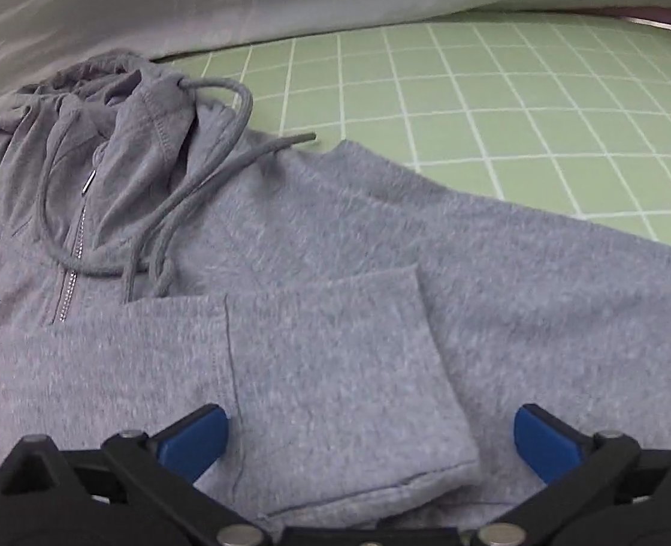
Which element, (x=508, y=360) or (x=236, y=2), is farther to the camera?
(x=236, y=2)

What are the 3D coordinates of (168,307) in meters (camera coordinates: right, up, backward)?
(-0.063, -0.012, -0.160)

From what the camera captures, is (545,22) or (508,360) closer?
(508,360)

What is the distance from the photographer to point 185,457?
0.101 m

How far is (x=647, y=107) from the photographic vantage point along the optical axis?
0.798ft

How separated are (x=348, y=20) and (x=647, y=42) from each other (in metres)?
0.281

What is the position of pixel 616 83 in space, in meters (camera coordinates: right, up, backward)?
(0.204, 0.145, -0.262)

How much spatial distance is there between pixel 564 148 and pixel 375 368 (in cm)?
17.8

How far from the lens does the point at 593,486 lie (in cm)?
6.1

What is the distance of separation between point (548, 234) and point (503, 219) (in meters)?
0.022

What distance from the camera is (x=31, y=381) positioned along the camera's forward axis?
15.8cm

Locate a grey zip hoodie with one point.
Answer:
(341, 265)

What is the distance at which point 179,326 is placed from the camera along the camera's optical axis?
0.513 ft

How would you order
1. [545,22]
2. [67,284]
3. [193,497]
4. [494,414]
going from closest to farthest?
[193,497], [494,414], [67,284], [545,22]

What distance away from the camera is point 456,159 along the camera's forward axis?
0.229 metres

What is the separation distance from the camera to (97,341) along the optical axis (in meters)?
0.159

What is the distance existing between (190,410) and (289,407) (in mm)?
36

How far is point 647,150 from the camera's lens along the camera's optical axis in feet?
0.713
